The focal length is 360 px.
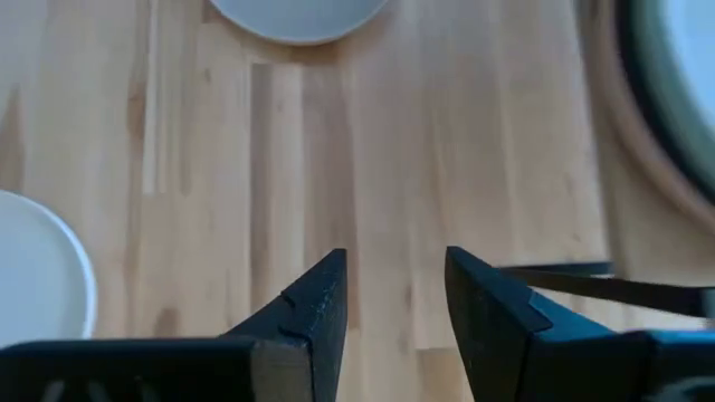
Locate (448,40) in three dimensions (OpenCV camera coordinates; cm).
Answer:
(7.9, -14.9, 33.4)

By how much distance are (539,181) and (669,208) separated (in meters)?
0.160

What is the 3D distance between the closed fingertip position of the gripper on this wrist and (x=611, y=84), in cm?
12.1

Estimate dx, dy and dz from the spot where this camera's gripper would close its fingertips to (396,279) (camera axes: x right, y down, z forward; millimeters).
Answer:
(16, 46, 190)

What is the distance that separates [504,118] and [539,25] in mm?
103

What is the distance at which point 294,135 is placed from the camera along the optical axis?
1.023 ft

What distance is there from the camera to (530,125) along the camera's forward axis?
32.6 cm

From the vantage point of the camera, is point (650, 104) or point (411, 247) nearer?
point (650, 104)

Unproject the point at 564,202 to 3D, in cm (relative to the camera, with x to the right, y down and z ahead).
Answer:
(17.8, 0.1, 31.8)

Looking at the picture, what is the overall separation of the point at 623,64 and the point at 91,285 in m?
0.366

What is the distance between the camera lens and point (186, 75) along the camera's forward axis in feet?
1.028

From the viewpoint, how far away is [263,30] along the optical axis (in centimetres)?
31.6

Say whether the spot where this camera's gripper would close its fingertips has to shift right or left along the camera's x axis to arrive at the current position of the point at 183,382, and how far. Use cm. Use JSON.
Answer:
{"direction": "left", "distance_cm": 2.8}

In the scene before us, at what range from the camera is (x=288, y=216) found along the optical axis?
0.302 m

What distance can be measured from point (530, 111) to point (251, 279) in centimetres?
28.5

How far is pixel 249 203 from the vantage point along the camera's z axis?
301 mm

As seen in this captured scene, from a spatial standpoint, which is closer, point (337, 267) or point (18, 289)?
point (337, 267)

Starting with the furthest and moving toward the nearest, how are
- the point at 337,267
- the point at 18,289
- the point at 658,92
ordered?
the point at 18,289 > the point at 658,92 > the point at 337,267

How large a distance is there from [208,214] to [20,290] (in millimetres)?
152

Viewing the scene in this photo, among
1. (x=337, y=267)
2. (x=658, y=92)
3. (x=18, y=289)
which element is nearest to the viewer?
(x=337, y=267)

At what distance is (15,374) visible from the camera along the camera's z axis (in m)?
0.035

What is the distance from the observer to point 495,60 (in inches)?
13.14

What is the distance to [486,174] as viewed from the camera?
1.041ft

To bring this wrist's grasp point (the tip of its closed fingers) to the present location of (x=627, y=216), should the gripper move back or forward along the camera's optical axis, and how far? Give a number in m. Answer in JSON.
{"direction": "forward", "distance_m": 0.054}

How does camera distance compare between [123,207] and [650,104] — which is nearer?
[650,104]

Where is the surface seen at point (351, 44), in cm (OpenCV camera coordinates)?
(-1.1, -14.2, 32.7)

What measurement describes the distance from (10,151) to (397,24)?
13.61 inches
